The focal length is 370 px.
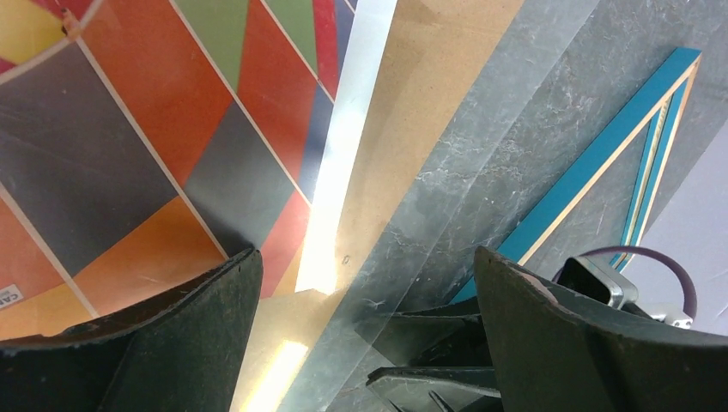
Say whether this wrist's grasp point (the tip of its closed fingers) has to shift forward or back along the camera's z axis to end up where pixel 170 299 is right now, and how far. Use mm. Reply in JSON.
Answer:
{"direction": "back", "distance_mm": 58}

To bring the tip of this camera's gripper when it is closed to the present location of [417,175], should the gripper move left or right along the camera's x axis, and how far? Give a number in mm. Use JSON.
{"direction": "right", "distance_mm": 27}

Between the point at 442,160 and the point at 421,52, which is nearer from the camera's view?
the point at 421,52

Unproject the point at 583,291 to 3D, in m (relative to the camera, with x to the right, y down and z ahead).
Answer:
(0.143, 0.057, 0.247)

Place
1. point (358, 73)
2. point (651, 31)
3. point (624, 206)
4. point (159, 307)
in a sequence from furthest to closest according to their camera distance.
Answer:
point (624, 206) → point (651, 31) → point (358, 73) → point (159, 307)

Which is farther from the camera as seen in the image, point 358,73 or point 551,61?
point 551,61

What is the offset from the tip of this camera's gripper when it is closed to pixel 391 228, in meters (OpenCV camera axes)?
(0.014, -0.006, 0.058)

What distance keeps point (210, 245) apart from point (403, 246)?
0.117 meters

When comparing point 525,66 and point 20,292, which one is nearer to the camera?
point 20,292

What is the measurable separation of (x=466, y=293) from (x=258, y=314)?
0.618 ft

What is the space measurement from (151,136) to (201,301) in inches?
2.00

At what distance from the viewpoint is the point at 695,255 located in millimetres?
715

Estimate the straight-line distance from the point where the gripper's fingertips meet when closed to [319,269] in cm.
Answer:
4.0

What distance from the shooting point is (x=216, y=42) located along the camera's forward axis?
0.106 m

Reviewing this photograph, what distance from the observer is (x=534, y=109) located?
0.240 m

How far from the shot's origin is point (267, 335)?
17.9 centimetres

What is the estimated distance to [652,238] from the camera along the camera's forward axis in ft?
2.503

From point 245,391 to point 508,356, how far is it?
14.2 centimetres

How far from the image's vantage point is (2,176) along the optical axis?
0.091 metres

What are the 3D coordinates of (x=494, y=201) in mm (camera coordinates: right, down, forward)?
(90, -4, 268)

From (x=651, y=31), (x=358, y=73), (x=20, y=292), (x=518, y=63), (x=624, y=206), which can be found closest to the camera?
(x=20, y=292)

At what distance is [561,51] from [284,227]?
19.8 centimetres

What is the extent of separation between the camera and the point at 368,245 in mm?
194

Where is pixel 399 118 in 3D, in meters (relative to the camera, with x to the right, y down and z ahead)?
(0.013, -0.039, 0.164)

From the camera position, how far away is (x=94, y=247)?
0.368 ft

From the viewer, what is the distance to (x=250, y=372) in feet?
0.605
